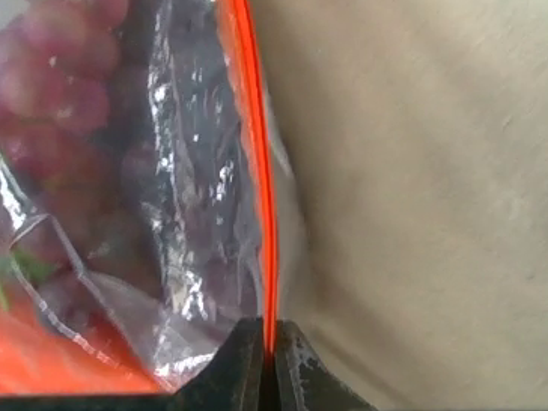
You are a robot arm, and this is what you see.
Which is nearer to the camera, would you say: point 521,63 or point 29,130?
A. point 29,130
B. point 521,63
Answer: B
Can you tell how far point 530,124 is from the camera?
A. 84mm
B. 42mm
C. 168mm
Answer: C
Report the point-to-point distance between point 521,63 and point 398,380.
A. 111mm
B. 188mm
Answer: A
